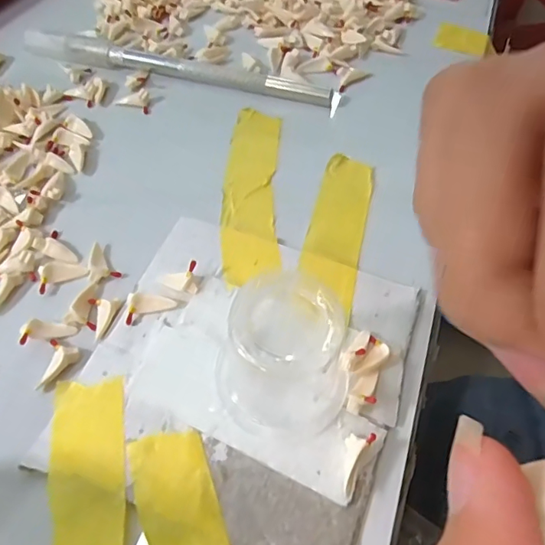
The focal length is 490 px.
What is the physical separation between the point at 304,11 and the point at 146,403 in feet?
0.662

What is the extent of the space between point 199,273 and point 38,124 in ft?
0.340

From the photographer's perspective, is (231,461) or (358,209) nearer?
(231,461)

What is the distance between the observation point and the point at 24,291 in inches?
6.60

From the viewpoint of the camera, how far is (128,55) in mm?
227

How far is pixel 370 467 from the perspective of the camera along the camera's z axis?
13.6 cm

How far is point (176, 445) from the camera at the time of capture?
137 millimetres

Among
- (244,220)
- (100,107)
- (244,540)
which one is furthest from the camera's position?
(100,107)

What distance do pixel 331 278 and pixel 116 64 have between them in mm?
148

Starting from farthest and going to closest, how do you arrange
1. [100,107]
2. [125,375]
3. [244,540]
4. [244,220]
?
[100,107] > [244,220] > [125,375] > [244,540]

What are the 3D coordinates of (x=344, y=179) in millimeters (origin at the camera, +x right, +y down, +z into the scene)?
(28, -37, 195)

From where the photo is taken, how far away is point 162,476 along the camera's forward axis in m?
0.132

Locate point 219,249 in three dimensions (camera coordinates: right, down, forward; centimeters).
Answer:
(-1.9, -0.8, 17.4)

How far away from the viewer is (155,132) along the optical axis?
21.2 cm

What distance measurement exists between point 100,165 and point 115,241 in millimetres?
41

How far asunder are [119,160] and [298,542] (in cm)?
15.5

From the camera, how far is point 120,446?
137 mm

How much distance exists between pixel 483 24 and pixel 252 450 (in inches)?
9.60

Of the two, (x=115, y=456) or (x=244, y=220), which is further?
(x=244, y=220)

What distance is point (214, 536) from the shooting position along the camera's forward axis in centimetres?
12.5

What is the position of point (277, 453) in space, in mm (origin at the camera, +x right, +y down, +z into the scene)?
(1, 49, 134)

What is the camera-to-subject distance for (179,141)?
0.687 feet
